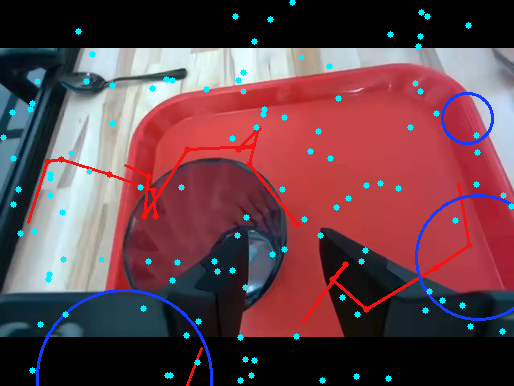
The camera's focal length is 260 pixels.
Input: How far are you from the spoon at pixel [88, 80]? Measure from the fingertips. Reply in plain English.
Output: Straight-line range from the fingertips to the spoon at pixel [88, 80]: 39.5 centimeters.
